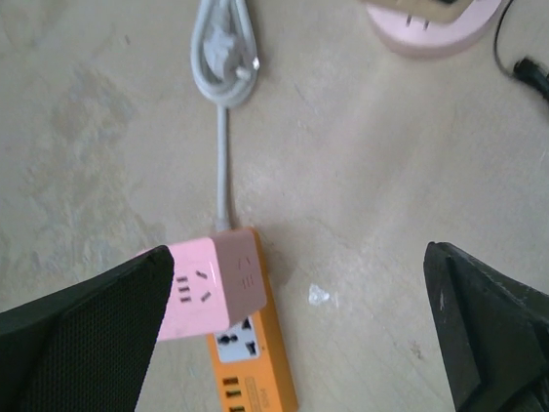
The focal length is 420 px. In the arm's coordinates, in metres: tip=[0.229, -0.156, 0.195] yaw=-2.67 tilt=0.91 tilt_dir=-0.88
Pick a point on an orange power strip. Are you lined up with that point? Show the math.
Orange power strip: at (253, 375)
Spot straight below the gripper: (378, 222)
Offset right in the image ≈ -0.090 m
Offset up in the image ≈ -0.115 m
Image right, in the arm's axes = (cos(yaw), sin(yaw)) = (cos(-2.67), sin(-2.67)) = (-0.891, -0.454)
Image up, in the arm's axes = (-sin(yaw), cos(yaw)) = (0.454, -0.891)
Move = offset right · image right + offset up · image up = -0.090 · (-0.891, -0.454) + (-0.115) · (0.454, -0.891) = (0.028, 0.143) m
New position = tip + move = (0.229, -0.156) + (0.028, 0.143) = (0.257, -0.013) m
Length of the move = √(0.028² + 0.143²) = 0.146 m
Lined up (within 0.02 m)? 0.146 ≥ 0.02, so no
